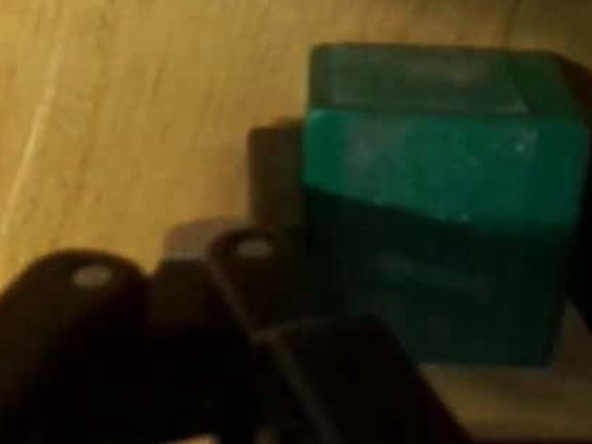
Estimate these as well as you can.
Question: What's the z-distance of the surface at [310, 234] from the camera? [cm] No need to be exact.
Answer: 14 cm.

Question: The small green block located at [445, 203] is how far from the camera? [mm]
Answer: Maybe 142 mm.

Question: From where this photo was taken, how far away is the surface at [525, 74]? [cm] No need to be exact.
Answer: Roughly 15 cm from the viewpoint.

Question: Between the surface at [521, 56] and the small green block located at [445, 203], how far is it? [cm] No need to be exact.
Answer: The distance is about 3 cm.

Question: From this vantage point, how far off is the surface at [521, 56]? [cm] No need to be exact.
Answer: I'd say 16 cm.

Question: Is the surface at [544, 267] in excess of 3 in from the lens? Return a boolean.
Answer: True

